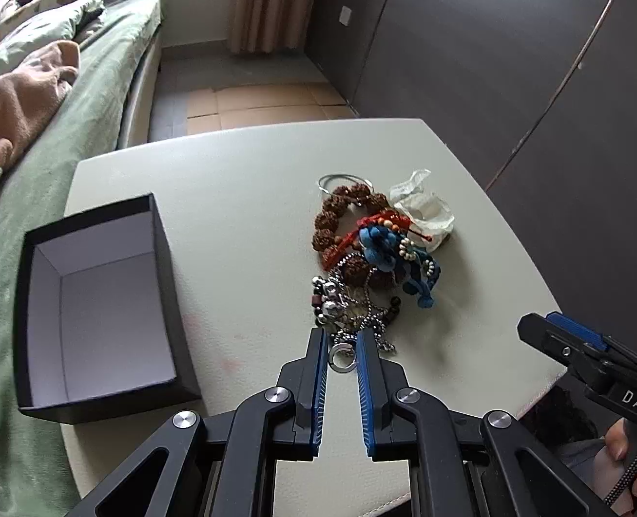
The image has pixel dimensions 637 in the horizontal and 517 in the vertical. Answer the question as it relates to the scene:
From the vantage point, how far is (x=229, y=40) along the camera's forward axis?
1.187 m

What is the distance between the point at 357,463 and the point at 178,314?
0.459 feet

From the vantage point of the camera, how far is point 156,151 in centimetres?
25.6

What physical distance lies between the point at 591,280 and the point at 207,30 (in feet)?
6.177

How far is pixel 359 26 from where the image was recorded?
941 millimetres

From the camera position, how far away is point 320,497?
132 millimetres

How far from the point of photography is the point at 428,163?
31.2 cm

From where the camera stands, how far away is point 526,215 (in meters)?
0.561

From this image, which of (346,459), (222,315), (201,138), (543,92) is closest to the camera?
(346,459)

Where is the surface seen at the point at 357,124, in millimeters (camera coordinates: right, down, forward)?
(45, -161, 332)

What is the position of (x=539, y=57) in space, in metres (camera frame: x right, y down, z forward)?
(0.457, -0.433, 0.394)

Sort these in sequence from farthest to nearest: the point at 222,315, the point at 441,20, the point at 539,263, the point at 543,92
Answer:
the point at 441,20, the point at 539,263, the point at 543,92, the point at 222,315

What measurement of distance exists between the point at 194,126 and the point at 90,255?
96.8 centimetres

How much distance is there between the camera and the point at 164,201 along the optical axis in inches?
8.90

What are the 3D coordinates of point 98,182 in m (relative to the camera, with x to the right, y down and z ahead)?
(-0.212, -0.072, 0.224)

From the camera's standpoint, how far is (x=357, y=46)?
993mm

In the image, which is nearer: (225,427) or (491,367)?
(225,427)

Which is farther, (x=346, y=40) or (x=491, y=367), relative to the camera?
(x=346, y=40)

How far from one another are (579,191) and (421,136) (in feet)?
1.297

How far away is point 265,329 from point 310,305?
3.5 cm

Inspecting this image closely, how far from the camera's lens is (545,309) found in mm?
228

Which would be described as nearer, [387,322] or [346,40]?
[387,322]

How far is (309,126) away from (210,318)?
0.234 m
